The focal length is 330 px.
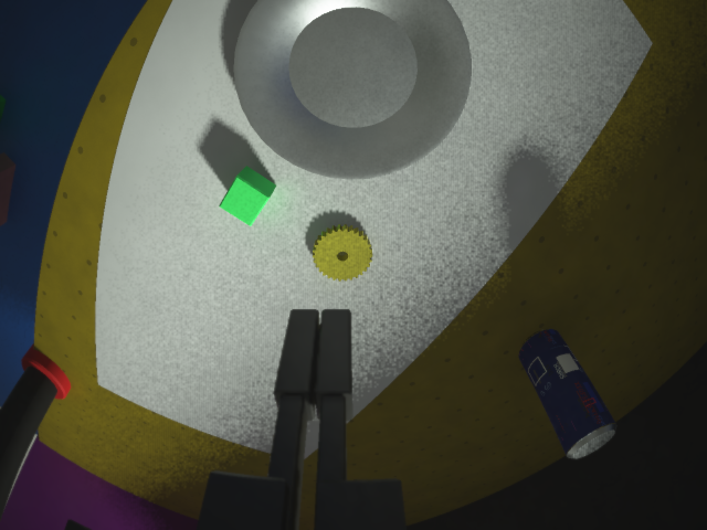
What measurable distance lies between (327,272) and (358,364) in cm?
11.7

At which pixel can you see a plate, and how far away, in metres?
(352, 81), 0.179 metres

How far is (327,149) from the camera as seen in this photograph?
19.4 centimetres

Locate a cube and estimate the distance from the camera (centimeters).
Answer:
(248, 195), 19.3 centimeters

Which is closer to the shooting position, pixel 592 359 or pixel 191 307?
pixel 191 307

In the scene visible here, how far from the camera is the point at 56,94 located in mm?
736

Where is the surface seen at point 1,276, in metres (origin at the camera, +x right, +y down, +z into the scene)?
(-2.017, 0.067, 1.107)

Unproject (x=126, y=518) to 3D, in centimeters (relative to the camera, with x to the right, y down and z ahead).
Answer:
(-60.1, 67.1, 53.7)

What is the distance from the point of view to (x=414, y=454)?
430 mm

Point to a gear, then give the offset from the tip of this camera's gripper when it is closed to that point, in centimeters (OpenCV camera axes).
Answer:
[343, 243], offset (0.4, -3.6, 11.8)

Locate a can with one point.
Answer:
(567,394)

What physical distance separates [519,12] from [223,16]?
192 mm

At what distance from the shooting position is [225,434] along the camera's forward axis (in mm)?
383

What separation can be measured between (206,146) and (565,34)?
10.50 inches

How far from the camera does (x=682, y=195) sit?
0.23m

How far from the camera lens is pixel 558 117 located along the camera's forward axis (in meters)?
0.19

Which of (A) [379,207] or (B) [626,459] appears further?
(B) [626,459]

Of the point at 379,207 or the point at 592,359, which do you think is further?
the point at 592,359

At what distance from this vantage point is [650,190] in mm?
223

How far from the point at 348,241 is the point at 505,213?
4.84 inches

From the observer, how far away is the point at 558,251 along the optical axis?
0.26m
